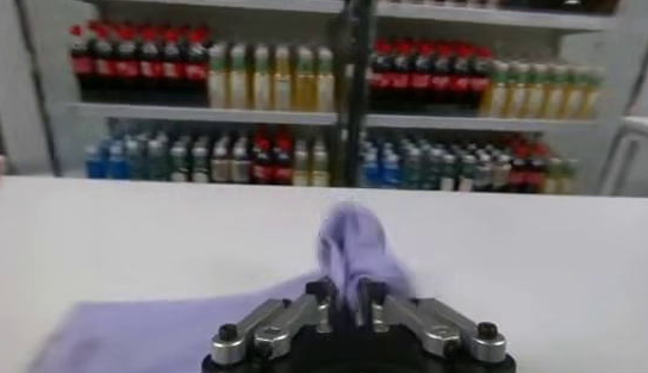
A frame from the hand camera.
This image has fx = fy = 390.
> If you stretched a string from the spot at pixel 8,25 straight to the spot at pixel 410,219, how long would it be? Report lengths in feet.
~6.9 ft
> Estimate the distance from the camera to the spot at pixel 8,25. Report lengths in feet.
~5.8 ft
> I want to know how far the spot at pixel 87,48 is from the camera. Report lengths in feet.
~4.1 ft
